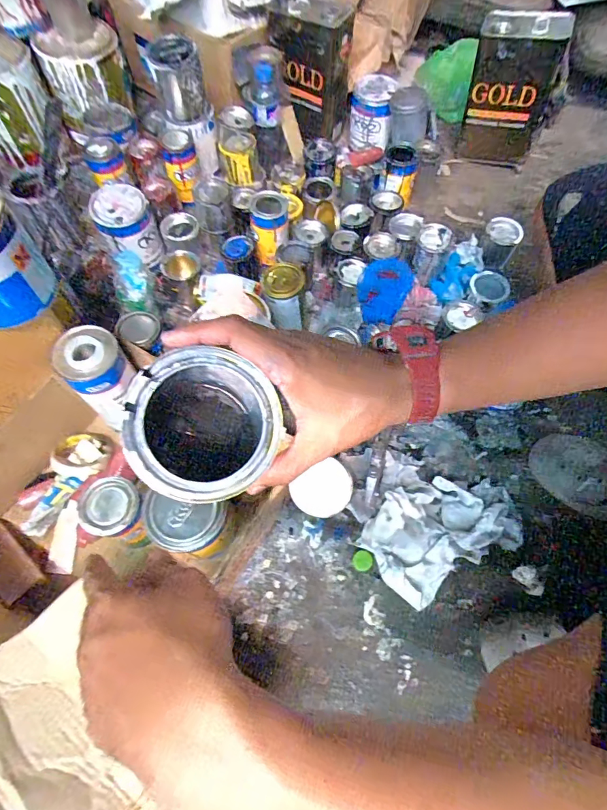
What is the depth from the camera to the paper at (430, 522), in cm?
62.8
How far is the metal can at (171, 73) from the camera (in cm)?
82.6
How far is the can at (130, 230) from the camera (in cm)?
80.8
